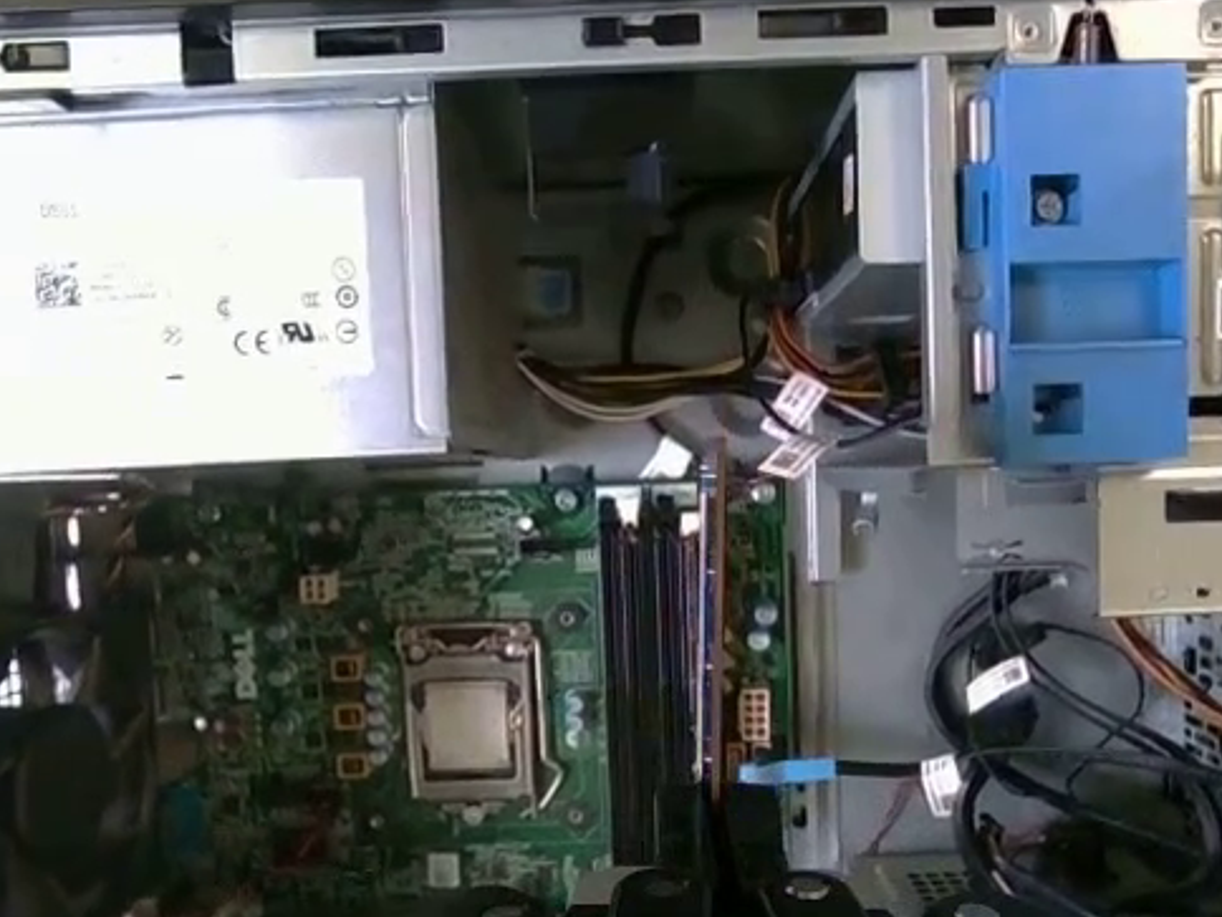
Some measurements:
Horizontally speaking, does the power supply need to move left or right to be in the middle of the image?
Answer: right
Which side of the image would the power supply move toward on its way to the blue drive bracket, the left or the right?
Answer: right
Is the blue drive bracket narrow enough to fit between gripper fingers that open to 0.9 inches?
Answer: no
